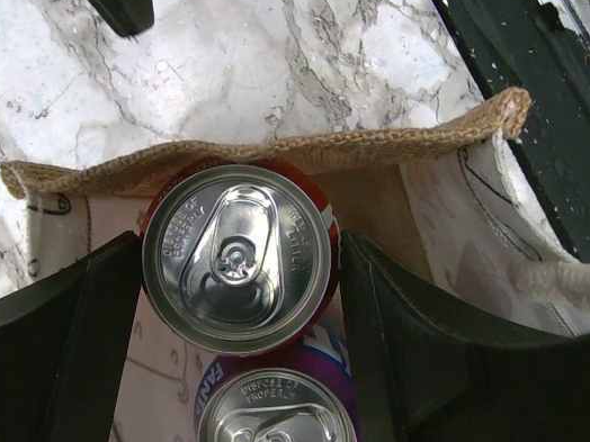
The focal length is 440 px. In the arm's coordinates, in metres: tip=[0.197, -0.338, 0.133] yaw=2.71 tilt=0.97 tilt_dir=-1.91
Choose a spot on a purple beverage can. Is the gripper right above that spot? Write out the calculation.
Purple beverage can: pixel (286, 400)
Where the gripper would land: (240, 242)
Gap right in the picture ≈ 0.015 m
Gap up in the picture ≈ -0.054 m
Picture right, in the arm's axes = (cos(yaw), sin(yaw)) = (cos(2.71), sin(2.71)) = (-0.908, 0.418)
Picture up, in the arm's axes = (-sin(yaw), cos(yaw)) = (-0.418, -0.908)
Move = gap right * picture right + gap up * picture up = 0.015 * (-0.908, 0.418) + (-0.054) * (-0.418, -0.908) = (0.009, 0.055) m
Target = tip + move = (0.197, -0.338) + (0.009, 0.055) = (0.206, -0.283) m
Length of the move = sqrt(0.009^2 + 0.055^2) = 0.056 m
Lined up (within 0.02 m)? 0.056 >= 0.02, so no
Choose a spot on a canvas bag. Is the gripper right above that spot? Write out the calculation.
Canvas bag: pixel (409, 213)
Where the gripper would land: (240, 242)
Gap right in the picture ≈ 0.076 m
Gap up in the picture ≈ 0.012 m
Picture right, in the arm's axes = (cos(yaw), sin(yaw)) = (cos(2.71), sin(2.71)) = (-0.908, 0.418)
Picture up, in the arm's axes = (-sin(yaw), cos(yaw)) = (-0.418, -0.908)
Move = gap right * picture right + gap up * picture up = 0.076 * (-0.908, 0.418) + 0.012 * (-0.418, -0.908) = (-0.074, 0.021) m
Target = tip + move = (0.197, -0.338) + (-0.074, 0.021) = (0.123, -0.317) m
Length of the move = sqrt((-0.074)^2 + 0.021^2) = 0.077 m
Lined up (within 0.02 m)? 0.077 >= 0.02, so no
